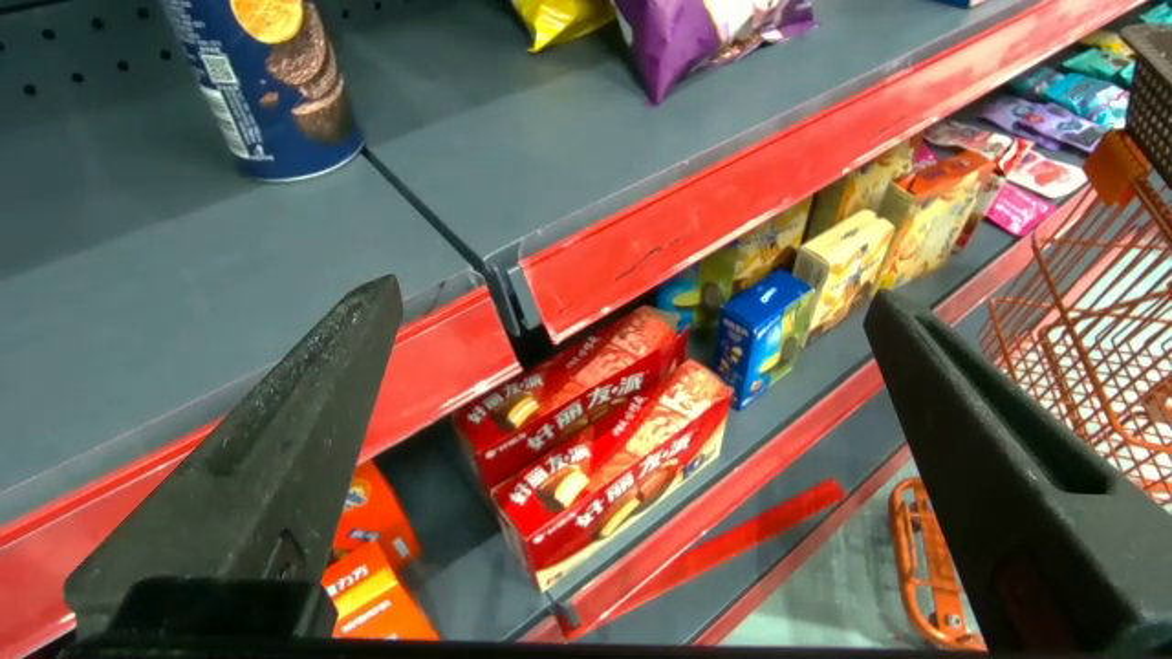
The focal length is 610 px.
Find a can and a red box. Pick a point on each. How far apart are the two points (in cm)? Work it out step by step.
Can: at (259, 46), depth ≈ 25.5 cm
Red box: at (608, 475), depth ≈ 52.0 cm
Offset across the image ≈ 28.9 cm
Depth offset = 52.0 - 25.5 = 26.5 cm
Total distance = √(offset across the image² + depth offset²) = √(28.9² + 26.5²) = 39.2 cm
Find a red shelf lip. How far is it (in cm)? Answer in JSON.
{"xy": [605, 266], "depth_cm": 27.8}
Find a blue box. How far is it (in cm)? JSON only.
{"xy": [762, 330], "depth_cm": 60.7}
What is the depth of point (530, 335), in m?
0.275
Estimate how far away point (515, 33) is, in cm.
41.7
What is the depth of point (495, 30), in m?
0.418
